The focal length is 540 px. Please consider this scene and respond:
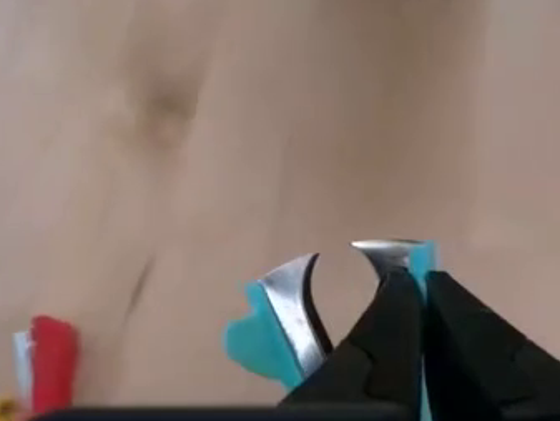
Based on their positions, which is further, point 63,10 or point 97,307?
point 63,10

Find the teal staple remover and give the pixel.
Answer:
(278, 325)

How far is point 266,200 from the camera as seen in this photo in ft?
0.839

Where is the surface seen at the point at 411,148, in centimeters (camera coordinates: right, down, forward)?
(6.5, -3.0, 25.9)

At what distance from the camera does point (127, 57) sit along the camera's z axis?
288 mm

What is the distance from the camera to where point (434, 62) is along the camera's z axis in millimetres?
275

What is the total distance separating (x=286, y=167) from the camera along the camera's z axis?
26.1 centimetres

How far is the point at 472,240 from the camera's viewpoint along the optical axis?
242 millimetres

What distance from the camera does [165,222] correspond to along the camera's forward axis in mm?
256

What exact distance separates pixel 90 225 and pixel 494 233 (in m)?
0.185

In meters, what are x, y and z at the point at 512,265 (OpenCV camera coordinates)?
(0.108, 0.026, 0.236)

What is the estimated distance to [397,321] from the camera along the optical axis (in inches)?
3.10

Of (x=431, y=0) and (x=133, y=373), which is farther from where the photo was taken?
(x=431, y=0)

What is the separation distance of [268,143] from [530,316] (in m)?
0.147

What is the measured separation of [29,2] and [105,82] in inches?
2.56

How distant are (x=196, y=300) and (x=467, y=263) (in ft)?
0.400

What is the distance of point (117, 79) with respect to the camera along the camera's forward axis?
284 mm
